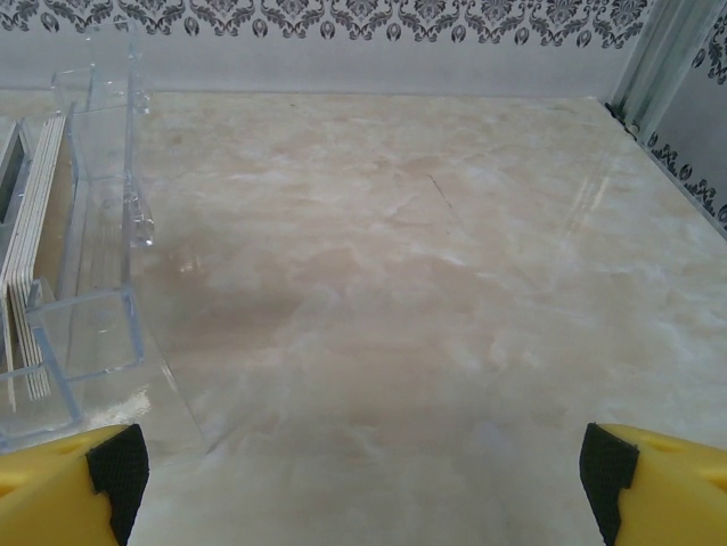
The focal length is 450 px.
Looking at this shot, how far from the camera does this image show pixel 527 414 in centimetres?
19.5

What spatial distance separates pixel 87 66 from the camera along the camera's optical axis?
400 mm

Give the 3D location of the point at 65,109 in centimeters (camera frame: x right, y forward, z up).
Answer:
(-24.5, 36.6, 13.4)

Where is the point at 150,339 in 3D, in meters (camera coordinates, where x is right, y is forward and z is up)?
(-0.101, 0.211, -0.031)

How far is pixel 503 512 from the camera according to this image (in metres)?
0.166

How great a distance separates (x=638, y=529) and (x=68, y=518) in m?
0.094

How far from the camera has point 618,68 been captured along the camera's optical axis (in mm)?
436

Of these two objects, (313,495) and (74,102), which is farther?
(74,102)

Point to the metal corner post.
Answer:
[659,58]

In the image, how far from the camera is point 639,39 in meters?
0.419

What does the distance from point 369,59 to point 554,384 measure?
1.103 feet

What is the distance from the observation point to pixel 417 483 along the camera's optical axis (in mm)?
172

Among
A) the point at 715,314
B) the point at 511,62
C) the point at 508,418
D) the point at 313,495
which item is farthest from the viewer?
the point at 511,62

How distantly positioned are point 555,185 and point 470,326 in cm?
15.6

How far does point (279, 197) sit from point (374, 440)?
0.173 m

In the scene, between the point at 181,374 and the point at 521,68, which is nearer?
the point at 181,374

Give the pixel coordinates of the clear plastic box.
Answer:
(97, 308)

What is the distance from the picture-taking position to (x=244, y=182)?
30.4cm

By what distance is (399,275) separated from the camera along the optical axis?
25.0 centimetres
